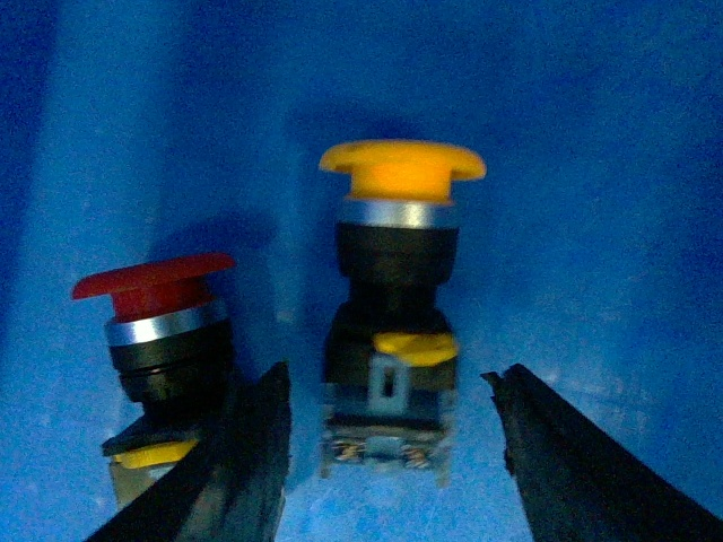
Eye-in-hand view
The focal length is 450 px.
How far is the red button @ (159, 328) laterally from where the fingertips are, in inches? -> Left: 2.3 inches
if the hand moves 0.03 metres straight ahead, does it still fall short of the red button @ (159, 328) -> No
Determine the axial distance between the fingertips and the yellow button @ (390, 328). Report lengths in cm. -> Around 1.0 centimetres
